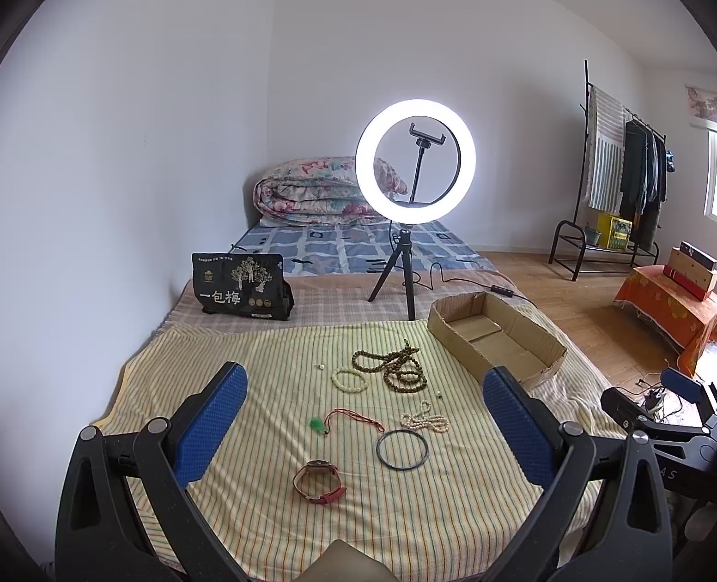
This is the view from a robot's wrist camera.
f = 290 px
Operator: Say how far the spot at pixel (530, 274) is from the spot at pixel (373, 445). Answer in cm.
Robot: 183 centimeters.
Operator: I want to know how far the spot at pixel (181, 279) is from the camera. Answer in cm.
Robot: 69 centimeters.
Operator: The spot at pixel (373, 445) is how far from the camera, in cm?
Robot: 35 centimeters.
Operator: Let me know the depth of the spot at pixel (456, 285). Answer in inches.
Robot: 31 inches.
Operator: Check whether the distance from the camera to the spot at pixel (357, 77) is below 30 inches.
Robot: No.
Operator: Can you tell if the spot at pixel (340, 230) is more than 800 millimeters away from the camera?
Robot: Yes.
